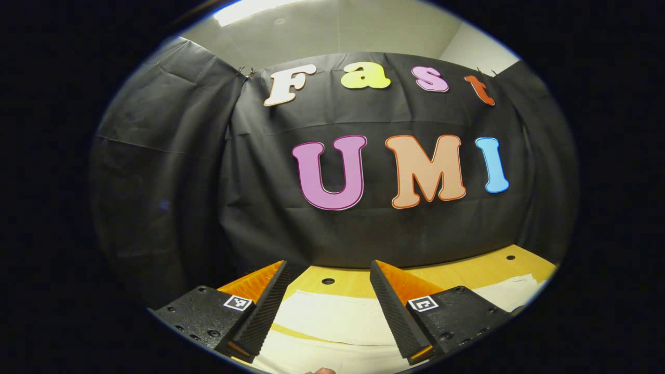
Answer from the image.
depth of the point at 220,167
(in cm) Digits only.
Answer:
68.0
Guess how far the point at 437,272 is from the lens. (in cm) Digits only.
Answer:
52.4
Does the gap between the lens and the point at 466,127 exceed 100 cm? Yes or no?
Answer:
no
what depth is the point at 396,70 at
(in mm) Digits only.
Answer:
546
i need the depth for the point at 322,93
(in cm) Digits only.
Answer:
60.1
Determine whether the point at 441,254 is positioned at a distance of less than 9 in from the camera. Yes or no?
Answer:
no
